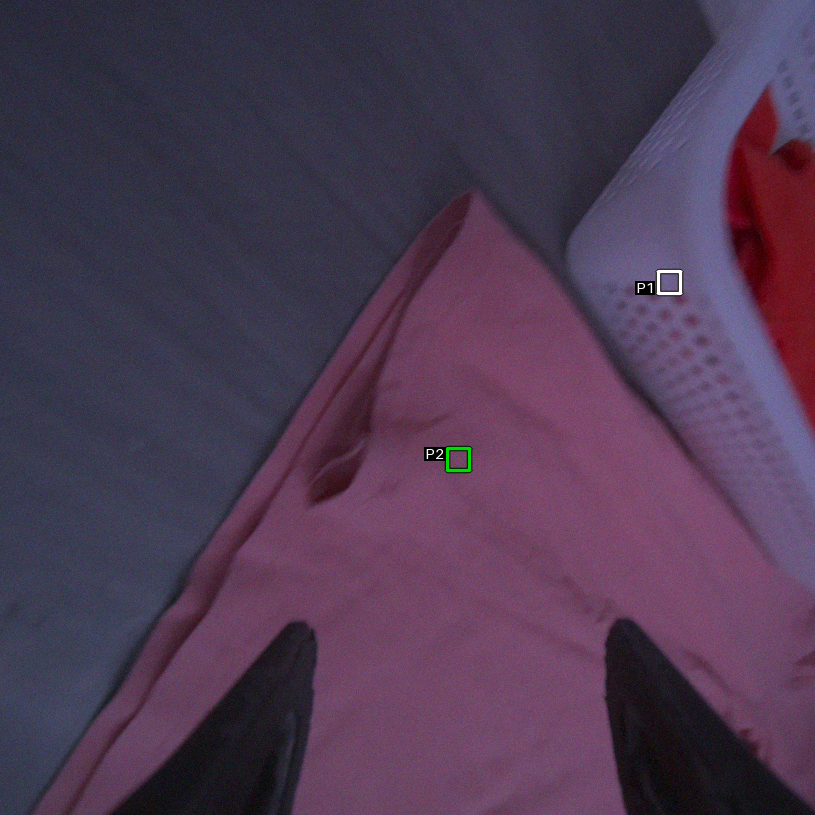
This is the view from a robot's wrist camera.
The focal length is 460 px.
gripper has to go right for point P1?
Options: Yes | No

Yes

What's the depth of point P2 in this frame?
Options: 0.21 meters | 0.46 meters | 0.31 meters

0.21 meters

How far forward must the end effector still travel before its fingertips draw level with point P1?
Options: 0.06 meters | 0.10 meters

0.10 meters

